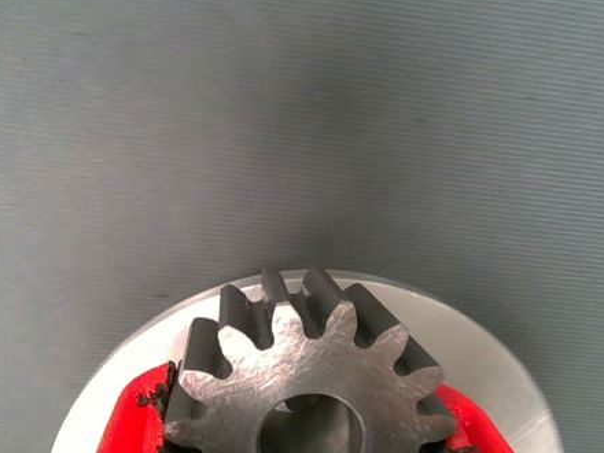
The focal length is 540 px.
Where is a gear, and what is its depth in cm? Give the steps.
Location: (312, 357)
Endpoints: (177, 385), (419, 450)
Apparent span = sqrt((419 - 177)^2 + (450 - 385)^2) = 251 px
Physical span ≈ 3.6 cm
Distance from the camera = focal length * physical span / apparent span = 540 * 3.6 / 251 = 7.7 cm
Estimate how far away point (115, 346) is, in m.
0.131
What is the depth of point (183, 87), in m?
0.117
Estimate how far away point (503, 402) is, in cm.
13.5
